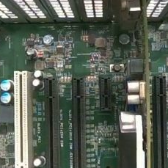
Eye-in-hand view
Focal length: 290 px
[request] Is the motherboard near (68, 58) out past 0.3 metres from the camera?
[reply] no
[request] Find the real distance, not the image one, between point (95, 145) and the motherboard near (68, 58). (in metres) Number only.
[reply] 0.070
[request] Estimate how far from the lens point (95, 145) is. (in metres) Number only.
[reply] 0.222
